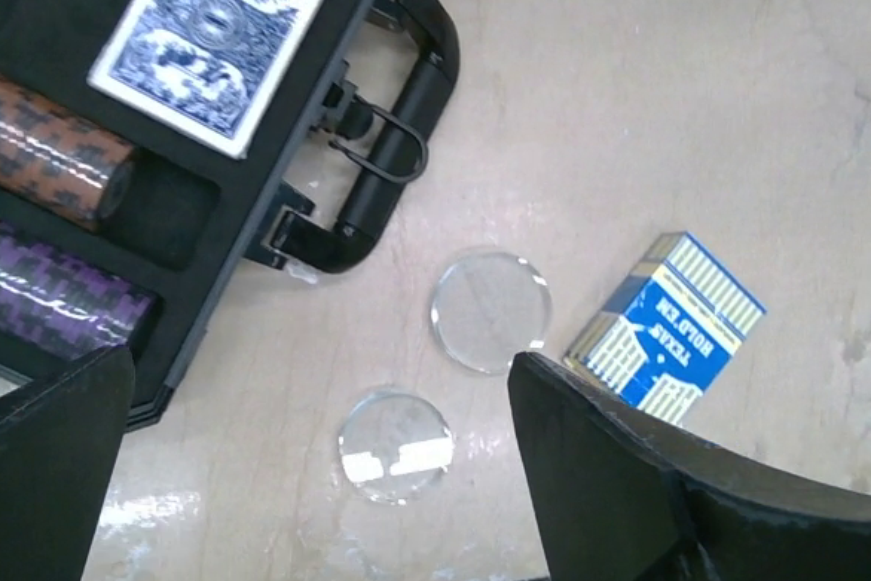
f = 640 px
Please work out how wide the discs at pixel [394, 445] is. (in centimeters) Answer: 6 cm
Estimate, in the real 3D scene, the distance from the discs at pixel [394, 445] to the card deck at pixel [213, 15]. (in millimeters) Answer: 223 mm
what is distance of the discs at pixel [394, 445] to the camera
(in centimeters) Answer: 33 cm
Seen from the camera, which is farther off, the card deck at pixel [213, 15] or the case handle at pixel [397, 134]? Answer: The case handle
